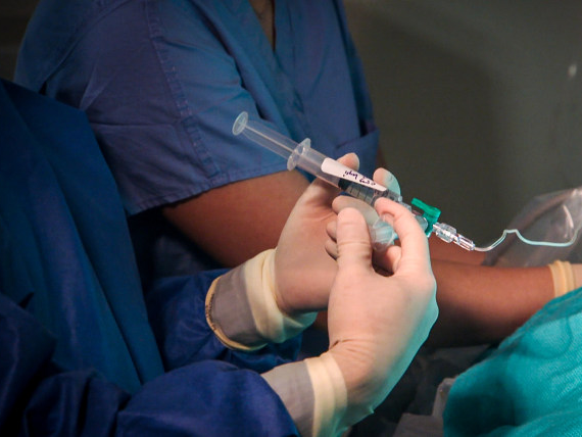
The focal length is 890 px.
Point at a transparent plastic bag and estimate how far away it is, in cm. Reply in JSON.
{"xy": [574, 224], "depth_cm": 98.1}
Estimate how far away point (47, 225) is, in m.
0.721
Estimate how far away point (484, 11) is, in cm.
128.6
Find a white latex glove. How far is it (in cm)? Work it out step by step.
Pixel: (377, 305)
Edge pixels: (367, 414), (387, 199)
Size in pixels = √((387 - 367)² + (414 - 199)²) = 216 px
True size ≈ 16.4 cm
Distance = focal length · true size / size in pixels = 890 · 16.4 / 216 = 67.6 cm
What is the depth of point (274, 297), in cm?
77.6
